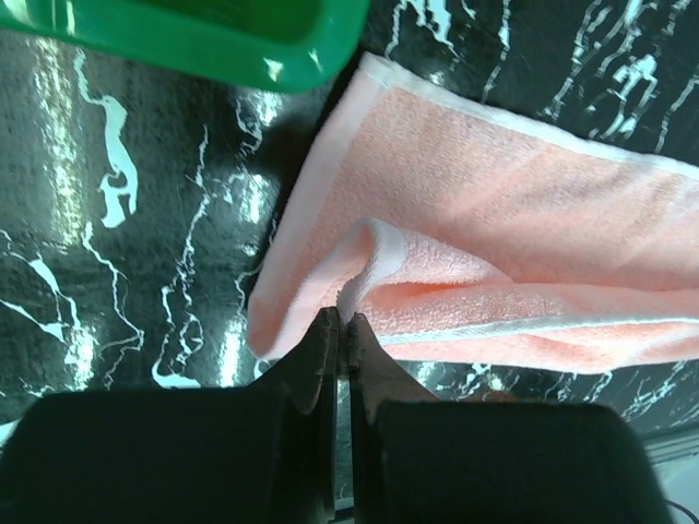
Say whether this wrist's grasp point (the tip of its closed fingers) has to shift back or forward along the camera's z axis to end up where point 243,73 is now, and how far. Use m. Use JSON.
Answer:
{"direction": "back", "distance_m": 0.051}

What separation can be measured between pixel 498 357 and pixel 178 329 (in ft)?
0.671

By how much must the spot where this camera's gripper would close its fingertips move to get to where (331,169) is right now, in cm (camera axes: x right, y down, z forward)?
(-0.7, -6.2, 3.9)

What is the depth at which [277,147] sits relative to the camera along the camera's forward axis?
177mm

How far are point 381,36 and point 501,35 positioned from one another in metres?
0.055

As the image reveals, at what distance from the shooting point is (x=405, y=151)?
0.643 ft

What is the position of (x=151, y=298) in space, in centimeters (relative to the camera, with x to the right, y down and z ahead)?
(-9.4, 1.5, 19.9)

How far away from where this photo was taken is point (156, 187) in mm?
170

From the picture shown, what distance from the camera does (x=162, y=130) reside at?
15.8 centimetres

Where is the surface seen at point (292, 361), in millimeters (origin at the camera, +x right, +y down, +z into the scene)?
(-13, 21, 94)

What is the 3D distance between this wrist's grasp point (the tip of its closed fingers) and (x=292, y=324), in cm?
6.3

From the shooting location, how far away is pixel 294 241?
20.1 centimetres

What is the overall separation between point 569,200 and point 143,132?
22.6 centimetres

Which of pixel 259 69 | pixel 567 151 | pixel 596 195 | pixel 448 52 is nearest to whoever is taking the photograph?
pixel 259 69

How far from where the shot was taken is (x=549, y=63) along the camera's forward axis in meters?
0.196

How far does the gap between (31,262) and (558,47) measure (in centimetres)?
24.6

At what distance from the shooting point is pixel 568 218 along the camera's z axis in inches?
10.24

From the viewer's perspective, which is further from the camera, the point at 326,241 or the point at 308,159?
the point at 326,241

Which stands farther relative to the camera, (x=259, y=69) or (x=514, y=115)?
(x=514, y=115)

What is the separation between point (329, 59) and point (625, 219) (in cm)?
25.6

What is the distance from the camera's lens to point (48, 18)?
0.081 metres

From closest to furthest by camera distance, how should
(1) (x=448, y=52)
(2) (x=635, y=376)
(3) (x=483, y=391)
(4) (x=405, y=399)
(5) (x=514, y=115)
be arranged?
(4) (x=405, y=399), (1) (x=448, y=52), (5) (x=514, y=115), (3) (x=483, y=391), (2) (x=635, y=376)

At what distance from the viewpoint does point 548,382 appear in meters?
0.386

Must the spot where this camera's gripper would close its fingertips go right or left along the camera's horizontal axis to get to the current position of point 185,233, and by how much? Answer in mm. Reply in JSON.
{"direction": "left", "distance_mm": 70}

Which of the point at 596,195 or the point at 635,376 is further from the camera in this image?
the point at 635,376

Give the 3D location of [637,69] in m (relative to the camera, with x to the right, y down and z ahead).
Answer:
(0.145, -0.100, 0.214)

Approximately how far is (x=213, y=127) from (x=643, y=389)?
1.743 ft
